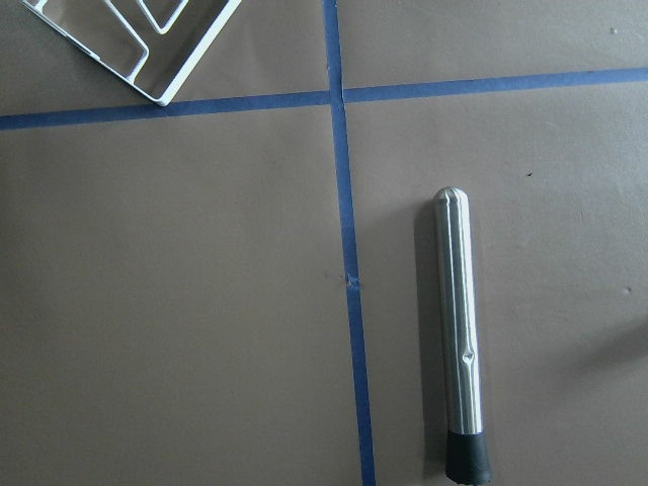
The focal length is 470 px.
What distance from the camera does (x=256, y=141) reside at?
0.338 metres

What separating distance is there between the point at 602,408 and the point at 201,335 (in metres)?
0.307

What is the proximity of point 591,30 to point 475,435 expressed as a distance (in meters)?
0.305

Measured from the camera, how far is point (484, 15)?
0.340 m

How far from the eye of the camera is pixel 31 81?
0.329 meters

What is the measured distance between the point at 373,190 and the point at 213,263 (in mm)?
127

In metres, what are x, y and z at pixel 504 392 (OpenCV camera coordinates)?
(0.135, 0.110, 0.353)

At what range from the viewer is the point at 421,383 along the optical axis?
0.350m

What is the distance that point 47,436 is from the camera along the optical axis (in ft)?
1.119

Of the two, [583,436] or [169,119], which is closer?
[169,119]

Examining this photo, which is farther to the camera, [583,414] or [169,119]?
[583,414]

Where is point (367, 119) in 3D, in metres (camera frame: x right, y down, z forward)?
(0.031, -0.091, 0.340)

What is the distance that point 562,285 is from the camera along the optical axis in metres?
0.351

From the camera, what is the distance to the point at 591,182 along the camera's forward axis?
1.142 ft

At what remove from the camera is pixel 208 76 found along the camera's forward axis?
33.4cm

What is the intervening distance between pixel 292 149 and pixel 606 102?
0.234m

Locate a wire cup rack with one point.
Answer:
(163,42)

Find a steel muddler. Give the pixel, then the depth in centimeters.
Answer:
[461,333], 33.1 centimeters
